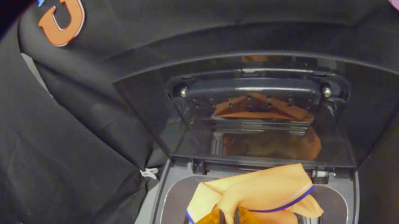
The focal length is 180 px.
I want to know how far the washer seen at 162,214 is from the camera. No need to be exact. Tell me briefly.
It's 26 centimetres away.
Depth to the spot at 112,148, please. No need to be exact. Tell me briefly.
It's 91 centimetres away.
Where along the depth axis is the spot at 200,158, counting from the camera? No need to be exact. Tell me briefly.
About 28 centimetres.
